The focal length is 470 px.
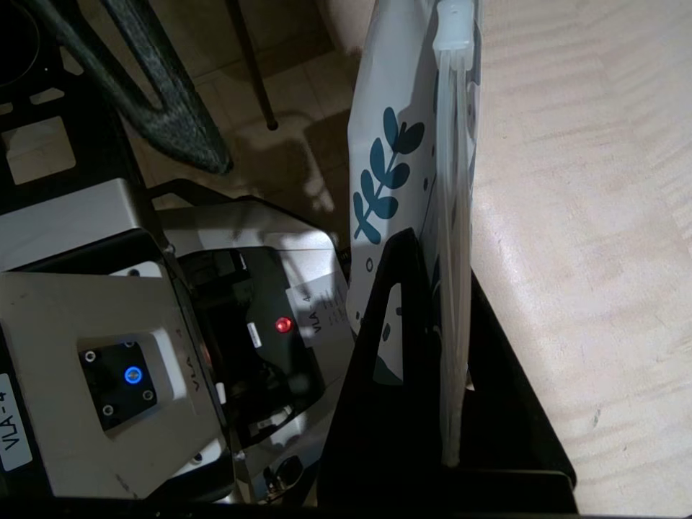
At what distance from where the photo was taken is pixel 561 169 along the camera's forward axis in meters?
0.261

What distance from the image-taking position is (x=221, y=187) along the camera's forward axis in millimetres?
1070

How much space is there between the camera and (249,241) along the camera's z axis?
78.6cm

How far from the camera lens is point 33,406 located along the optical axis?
221 millimetres

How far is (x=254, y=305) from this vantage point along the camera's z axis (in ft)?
2.587

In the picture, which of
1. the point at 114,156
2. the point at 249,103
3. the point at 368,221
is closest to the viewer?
the point at 368,221

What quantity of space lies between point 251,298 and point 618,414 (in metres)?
0.624

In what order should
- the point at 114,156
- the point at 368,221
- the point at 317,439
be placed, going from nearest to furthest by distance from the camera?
the point at 368,221 < the point at 114,156 < the point at 317,439

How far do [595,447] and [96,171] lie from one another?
0.475m

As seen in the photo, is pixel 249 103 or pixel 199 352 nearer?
pixel 199 352

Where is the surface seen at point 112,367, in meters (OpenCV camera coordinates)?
(-0.222, 0.103, 0.461)

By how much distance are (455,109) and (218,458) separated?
43.8 centimetres

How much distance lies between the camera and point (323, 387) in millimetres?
756

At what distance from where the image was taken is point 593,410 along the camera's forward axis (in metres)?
0.250

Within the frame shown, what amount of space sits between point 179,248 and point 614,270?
687 millimetres

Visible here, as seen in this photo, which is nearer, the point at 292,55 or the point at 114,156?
the point at 114,156

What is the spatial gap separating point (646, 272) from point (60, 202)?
1.603 feet

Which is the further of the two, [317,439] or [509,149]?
[317,439]

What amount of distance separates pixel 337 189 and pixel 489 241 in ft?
2.653

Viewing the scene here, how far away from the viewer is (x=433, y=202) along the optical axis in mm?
102

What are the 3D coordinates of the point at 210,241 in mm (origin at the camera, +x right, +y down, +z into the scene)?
(-223, -32, 792)

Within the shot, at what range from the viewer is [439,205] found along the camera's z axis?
0.083 meters

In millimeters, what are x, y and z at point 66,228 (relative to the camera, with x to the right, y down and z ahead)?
(-260, -29, 454)
